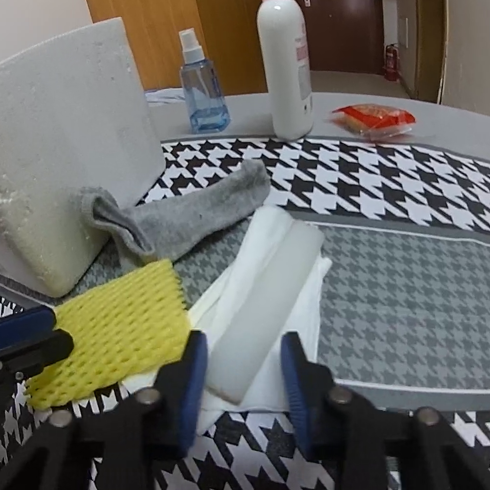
The vector from the checked worktop at column 437, row 282 to the big white foam block at column 39, row 166 has a length of 10 inches.
The vector from the grey sock at column 185, row 219 to the white folded foam sheets at column 267, row 302 has a length of 3 inches.
Of the checked worktop and the grey sock, the one farther from the camera is the grey sock.
